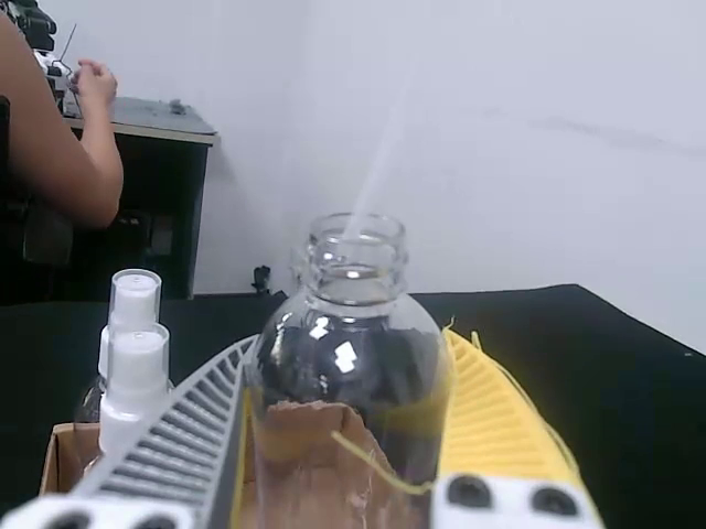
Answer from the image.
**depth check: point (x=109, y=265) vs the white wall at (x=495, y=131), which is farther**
Farther: point (x=109, y=265)

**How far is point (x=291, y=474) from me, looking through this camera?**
Roughly 10.6 centimeters.

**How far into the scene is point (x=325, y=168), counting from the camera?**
Its depth is about 157.4 centimeters.

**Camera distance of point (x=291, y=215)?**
Maybe 182.3 centimeters.

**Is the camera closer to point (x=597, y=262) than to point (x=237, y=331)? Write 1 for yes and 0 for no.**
0

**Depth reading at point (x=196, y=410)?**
It's 10.0 centimeters away.

